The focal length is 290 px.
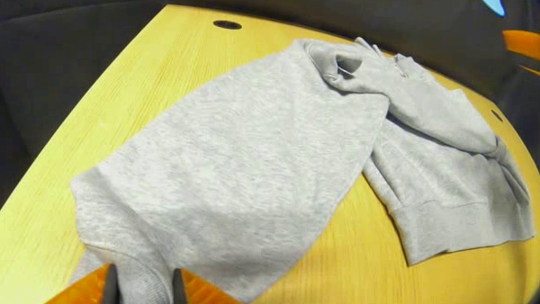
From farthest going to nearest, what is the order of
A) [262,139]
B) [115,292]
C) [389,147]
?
[389,147] → [262,139] → [115,292]

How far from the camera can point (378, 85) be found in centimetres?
45.9

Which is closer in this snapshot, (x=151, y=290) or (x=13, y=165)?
(x=151, y=290)

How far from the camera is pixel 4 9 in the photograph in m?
0.311

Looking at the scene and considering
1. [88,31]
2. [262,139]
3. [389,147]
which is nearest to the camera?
[262,139]

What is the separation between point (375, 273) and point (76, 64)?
672 millimetres

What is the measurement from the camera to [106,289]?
0.321 ft

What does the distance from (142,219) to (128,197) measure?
0.022 meters

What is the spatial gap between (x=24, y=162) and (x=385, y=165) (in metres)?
0.814

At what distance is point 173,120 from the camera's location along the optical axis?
241 millimetres

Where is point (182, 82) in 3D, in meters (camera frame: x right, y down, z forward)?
(-0.097, -0.093, 0.314)

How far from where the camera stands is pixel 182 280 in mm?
122

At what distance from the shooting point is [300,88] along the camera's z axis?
342mm

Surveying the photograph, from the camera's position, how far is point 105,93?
10.38 inches

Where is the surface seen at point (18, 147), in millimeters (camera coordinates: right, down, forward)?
(-624, -16, 521)

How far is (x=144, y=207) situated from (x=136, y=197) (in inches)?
0.41

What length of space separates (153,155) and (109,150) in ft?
0.130

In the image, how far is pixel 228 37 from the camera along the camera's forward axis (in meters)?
0.463

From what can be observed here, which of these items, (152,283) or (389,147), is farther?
(389,147)

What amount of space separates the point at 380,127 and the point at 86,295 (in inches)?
14.17

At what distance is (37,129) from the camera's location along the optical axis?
539 millimetres

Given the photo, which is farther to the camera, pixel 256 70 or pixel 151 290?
pixel 256 70

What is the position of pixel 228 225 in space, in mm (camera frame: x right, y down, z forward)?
(-26, 55, 186)
